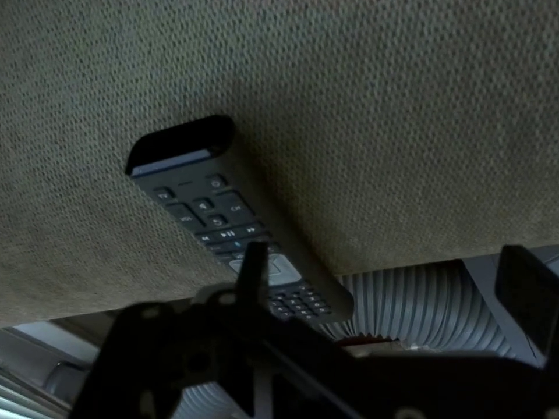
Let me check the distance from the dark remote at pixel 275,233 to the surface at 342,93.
Around 7.2 centimeters
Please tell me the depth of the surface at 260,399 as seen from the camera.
Around 9.9 centimeters
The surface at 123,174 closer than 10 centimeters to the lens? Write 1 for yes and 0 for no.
0
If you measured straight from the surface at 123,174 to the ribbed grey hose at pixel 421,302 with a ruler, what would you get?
Around 38.8 centimeters
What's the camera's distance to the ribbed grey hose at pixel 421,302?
Around 49.5 centimeters
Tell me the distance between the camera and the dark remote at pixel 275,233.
Around 20.7 centimeters
